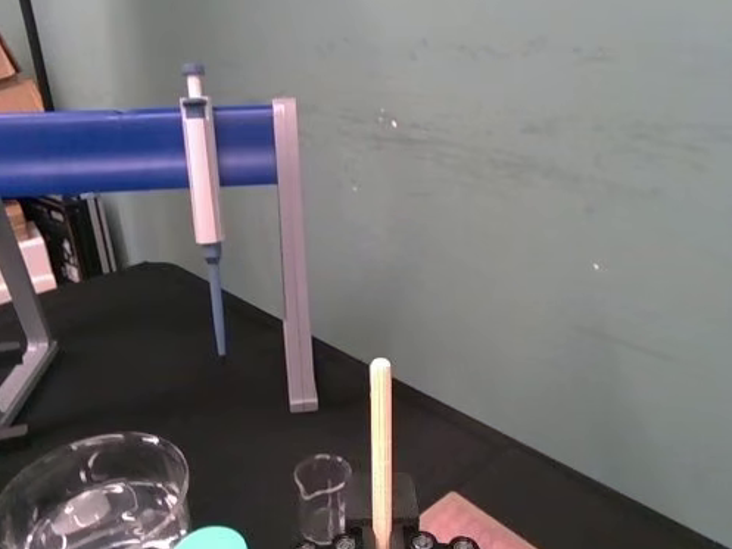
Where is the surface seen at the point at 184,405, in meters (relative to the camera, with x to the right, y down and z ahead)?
(-0.174, 0.126, 0.548)

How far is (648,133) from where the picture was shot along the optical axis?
61.5cm

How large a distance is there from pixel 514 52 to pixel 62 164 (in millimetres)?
508

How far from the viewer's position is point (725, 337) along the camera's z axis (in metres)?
0.622

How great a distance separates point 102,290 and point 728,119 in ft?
2.503

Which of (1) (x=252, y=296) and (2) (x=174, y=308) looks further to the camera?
(1) (x=252, y=296)

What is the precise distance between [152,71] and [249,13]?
39.1 centimetres

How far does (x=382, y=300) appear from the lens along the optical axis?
97.9cm

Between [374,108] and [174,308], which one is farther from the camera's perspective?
[374,108]

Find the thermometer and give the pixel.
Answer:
(382, 451)

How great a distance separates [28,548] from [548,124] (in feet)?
2.098

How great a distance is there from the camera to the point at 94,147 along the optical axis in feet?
1.564

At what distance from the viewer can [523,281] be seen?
775mm

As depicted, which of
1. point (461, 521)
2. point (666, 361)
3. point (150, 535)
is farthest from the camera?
point (666, 361)

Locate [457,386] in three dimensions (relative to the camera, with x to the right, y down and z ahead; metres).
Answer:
(0.143, 0.177, 0.919)

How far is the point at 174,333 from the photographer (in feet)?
2.221

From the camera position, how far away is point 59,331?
679 millimetres

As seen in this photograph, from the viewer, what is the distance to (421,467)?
473mm
